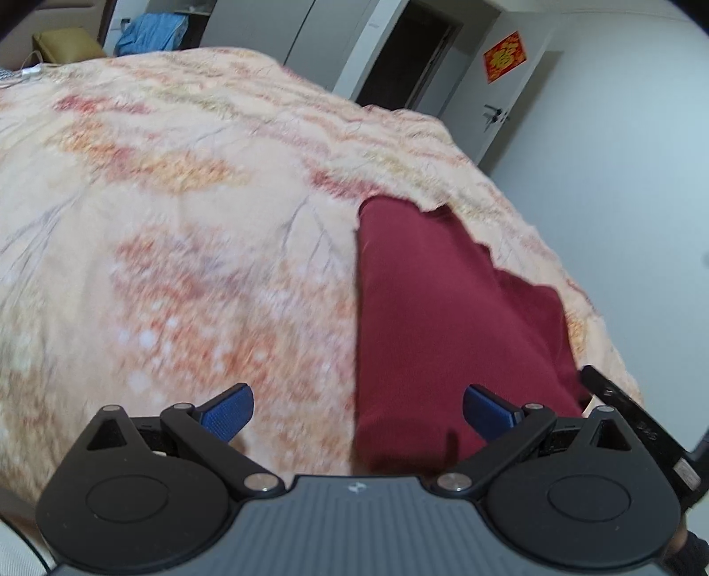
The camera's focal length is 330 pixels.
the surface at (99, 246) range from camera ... 178 mm
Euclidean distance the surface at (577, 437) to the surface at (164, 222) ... 285 mm
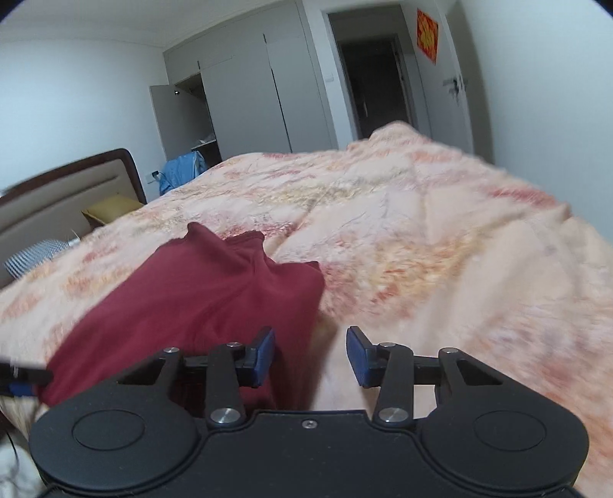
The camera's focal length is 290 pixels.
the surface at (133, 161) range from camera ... 2054 mm
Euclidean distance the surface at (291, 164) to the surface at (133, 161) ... 1676 mm
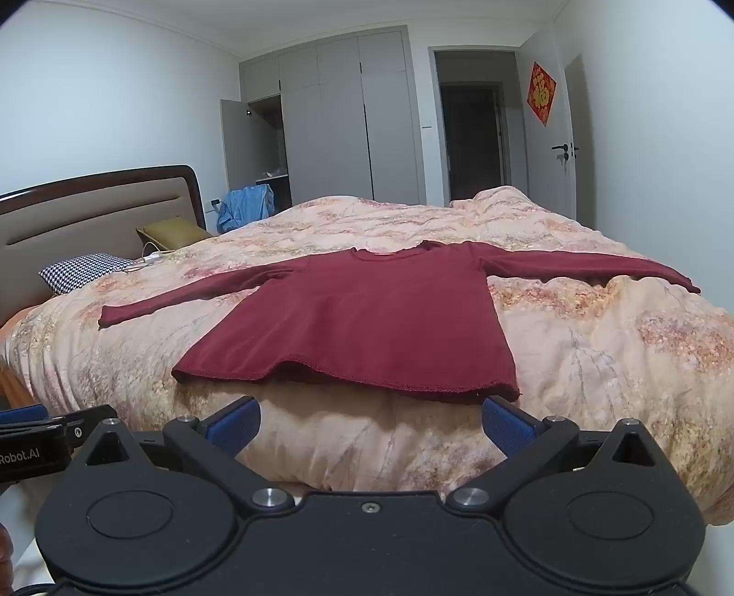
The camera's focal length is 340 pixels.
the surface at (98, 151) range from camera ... 1445 mm
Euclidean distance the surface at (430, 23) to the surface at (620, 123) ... 1945 mm
